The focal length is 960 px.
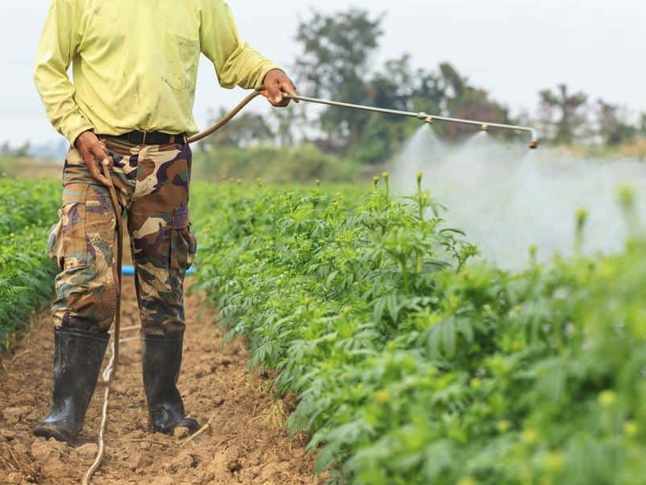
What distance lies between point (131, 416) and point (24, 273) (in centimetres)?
141

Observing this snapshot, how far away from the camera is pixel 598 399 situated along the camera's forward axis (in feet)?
7.50

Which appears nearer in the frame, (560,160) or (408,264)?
(408,264)

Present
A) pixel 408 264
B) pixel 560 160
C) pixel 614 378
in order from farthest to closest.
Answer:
pixel 560 160 > pixel 408 264 > pixel 614 378

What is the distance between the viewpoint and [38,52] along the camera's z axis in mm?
4370

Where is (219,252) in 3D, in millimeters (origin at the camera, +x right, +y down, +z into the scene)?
(-716, 73, 6694)

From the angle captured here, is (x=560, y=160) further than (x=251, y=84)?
Yes

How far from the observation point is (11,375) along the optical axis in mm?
5447

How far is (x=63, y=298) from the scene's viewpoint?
4247 mm

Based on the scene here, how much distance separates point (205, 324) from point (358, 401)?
4.55m

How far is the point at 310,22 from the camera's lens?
3964 centimetres

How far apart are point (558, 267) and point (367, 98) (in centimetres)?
3469

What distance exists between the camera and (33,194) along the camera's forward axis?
940 centimetres

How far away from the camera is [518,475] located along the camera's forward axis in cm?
208

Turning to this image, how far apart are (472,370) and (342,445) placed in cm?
49

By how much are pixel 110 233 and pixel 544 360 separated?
2400 mm

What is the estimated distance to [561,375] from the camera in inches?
89.6

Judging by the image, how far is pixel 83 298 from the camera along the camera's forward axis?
13.8 ft

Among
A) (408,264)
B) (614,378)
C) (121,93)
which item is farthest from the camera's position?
(121,93)

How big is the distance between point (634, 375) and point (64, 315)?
2757 millimetres

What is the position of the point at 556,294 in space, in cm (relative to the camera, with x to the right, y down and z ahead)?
(64, 14, 264)

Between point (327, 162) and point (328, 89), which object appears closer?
point (327, 162)

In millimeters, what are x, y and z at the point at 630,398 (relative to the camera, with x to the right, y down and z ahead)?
(680, 344, 2122)
